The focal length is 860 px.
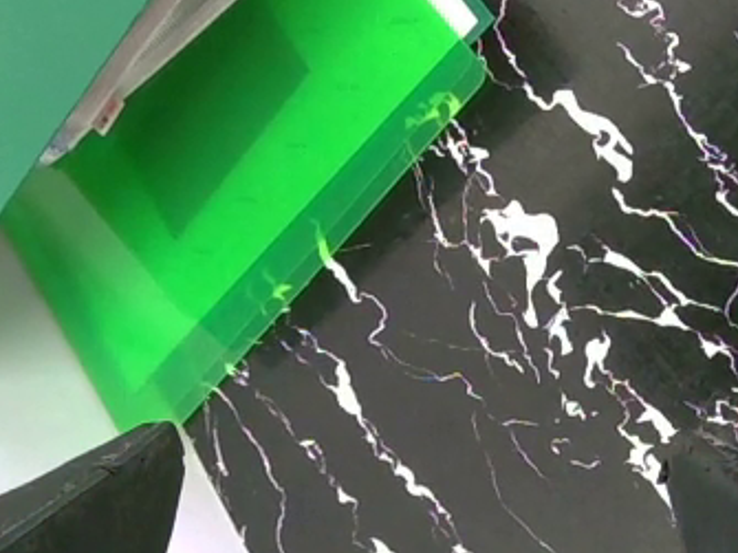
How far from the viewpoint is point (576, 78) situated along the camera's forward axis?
37.2cm

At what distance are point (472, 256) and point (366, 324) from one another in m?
0.069

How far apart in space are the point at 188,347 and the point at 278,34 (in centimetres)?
18.2

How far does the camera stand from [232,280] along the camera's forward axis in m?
0.487

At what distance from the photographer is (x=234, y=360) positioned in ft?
1.597

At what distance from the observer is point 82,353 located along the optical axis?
0.561 meters

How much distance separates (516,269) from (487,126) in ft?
0.224

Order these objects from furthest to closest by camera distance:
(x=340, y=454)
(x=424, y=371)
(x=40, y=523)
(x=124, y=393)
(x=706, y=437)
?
(x=124, y=393) → (x=340, y=454) → (x=424, y=371) → (x=706, y=437) → (x=40, y=523)

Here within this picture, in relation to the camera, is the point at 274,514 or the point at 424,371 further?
the point at 274,514

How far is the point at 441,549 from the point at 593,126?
20.4 cm

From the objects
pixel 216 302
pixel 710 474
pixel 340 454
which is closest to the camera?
pixel 710 474

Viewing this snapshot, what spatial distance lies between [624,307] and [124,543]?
10.47 inches

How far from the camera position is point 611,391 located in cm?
35.1

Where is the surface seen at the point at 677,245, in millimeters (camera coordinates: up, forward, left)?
(12, 338, -124)

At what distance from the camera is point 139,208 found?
535mm

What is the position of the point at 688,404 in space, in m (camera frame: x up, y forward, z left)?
(-0.051, 0.330, -0.127)

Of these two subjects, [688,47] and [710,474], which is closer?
[710,474]

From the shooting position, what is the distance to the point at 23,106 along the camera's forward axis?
1.308 ft

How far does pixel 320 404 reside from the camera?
1.469 feet

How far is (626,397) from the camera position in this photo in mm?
346

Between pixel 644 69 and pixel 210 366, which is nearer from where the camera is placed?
pixel 644 69

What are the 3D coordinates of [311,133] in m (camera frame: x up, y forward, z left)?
(0.074, 0.457, 0.029)

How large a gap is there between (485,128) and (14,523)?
0.328m
